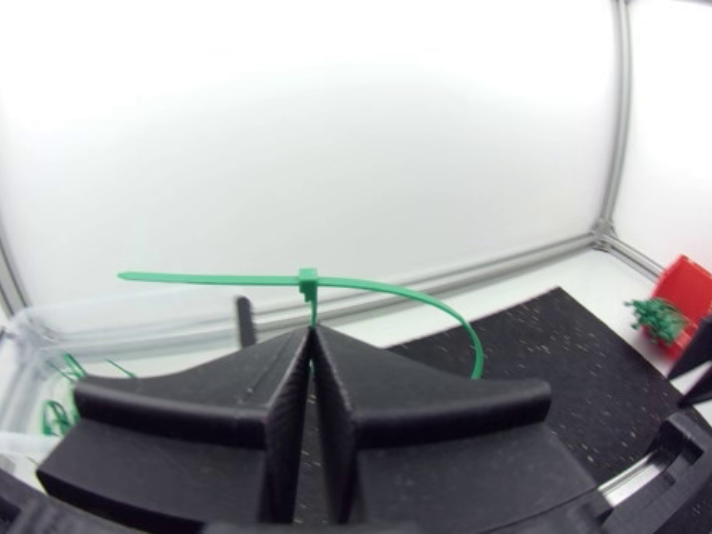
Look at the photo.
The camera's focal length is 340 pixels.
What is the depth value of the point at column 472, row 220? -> 60.2cm.
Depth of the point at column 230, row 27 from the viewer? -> 31.5cm.
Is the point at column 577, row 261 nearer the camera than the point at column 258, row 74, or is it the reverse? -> The point at column 258, row 74.
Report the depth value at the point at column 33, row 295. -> 35.4cm.
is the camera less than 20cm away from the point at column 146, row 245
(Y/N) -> N.
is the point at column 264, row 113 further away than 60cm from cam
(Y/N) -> N.
